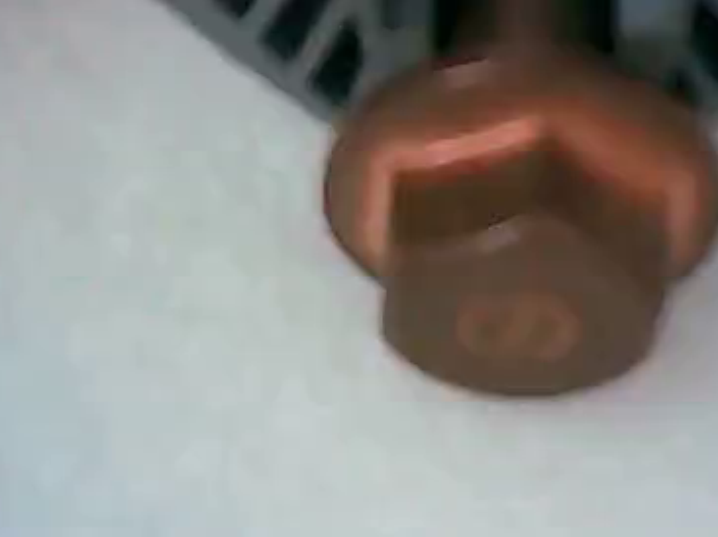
Q: What's the depth of the spot at [440, 453] in this frame?
(A) 25.0 centimeters
(B) 7.6 centimeters
(C) 13.8 centimeters
A: C
Q: I need to know if the spot at [124, 142] is closer than 6 centimeters to the camera.
(A) Yes
(B) No
A: B
Q: How much distance separates the camera from the spot at [448, 416]?
(A) 6.6 centimeters
(B) 1.6 centimeters
(C) 13.5 centimeters
(D) 3.2 centimeters
A: C
Q: Determine whether the spot at [424, 492] is located at a distance greater than 8.1 centimeters from the camera.
(A) No
(B) Yes
A: B
